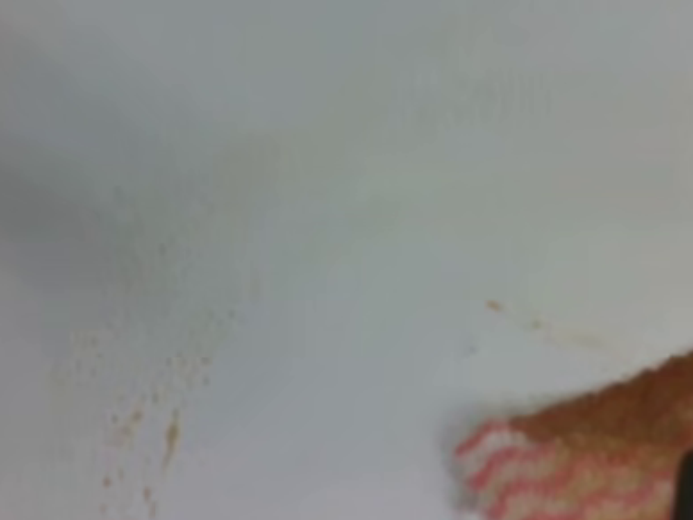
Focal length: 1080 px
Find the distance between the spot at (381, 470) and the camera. 38.0cm
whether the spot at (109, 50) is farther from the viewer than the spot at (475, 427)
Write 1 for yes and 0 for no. 1
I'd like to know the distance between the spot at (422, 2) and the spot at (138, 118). 14.0cm
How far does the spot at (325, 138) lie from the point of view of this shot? 46.5cm
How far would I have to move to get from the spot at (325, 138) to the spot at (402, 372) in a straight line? 11.8cm
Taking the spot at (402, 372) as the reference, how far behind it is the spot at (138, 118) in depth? 9.5cm
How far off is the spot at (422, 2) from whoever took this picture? 49.4cm
